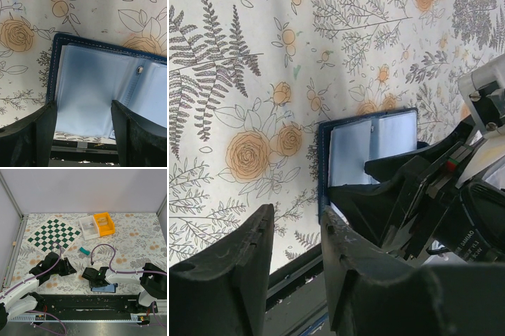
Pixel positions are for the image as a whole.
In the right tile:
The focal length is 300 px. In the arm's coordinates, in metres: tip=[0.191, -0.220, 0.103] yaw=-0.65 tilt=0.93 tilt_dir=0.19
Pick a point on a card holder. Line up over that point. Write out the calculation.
Card holder: at (360, 144)
Spot straight below the gripper: (210, 176)
Offset right in the image ~ 0.153 m
Offset up in the image ~ 0.009 m
Image right, in the arm's axes = (cos(yaw), sin(yaw)) = (cos(-0.65), sin(-0.65)) = (0.796, -0.605)
Image up, in the arm's axes = (-sin(yaw), cos(yaw)) = (0.605, 0.796)
Move = offset right * image right + offset up * image up = 0.153 * (0.796, -0.605) + 0.009 * (0.605, 0.796) = (0.127, -0.085) m
Target = tip + move = (0.191, -0.220) + (0.127, -0.085) = (0.318, -0.305) m
Distance to move = sqrt(0.127**2 + (-0.085)**2) = 0.153 m
Lined up to begin with (within 0.02 m)? 0.153 >= 0.02, so no
